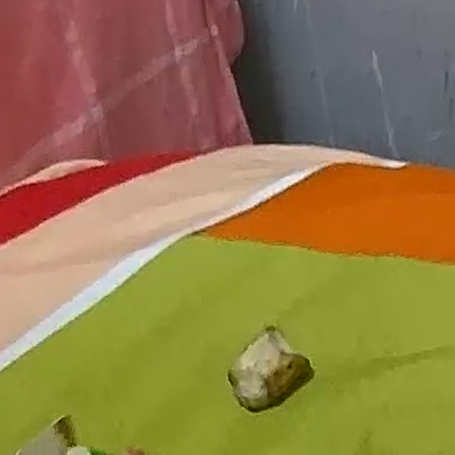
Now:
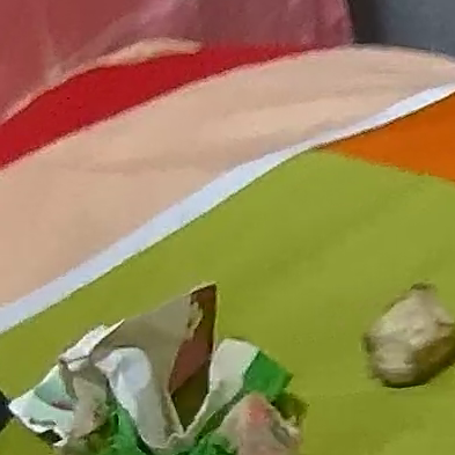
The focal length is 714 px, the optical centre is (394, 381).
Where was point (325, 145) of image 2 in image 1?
[201, 230]
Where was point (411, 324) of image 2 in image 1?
[262, 358]
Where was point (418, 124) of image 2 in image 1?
[278, 204]
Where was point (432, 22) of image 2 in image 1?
[326, 117]
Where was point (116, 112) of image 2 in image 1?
[35, 224]
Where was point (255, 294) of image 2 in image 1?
[147, 353]
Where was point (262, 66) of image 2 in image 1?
[154, 173]
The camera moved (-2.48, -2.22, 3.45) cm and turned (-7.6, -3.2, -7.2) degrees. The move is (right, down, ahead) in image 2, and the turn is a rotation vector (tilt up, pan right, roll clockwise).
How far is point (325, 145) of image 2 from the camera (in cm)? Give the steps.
In image 1: (201, 230)
Lens distortion: too large to triangulate
Estimated depth ~ 19.8 cm
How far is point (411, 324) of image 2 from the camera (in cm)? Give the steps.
In image 1: (262, 358)
Lens distortion: small
With the camera's turn undone = (262, 358) rotated by (7.6, 3.2, 7.2) degrees = (311, 249)
Parallax in x = 311 - 411 = -100 px
Pixels from centre = 311 - 394 = -83 px
Depth = (focal length * move right - pixels from centre * move ahead) / parallax = (714 * (-2.48) - (-83) * 3.45) / (-100) = (-1770.72 - (-286.35)) / (-100) = -1484.37 / (-100) = 14.8 cm
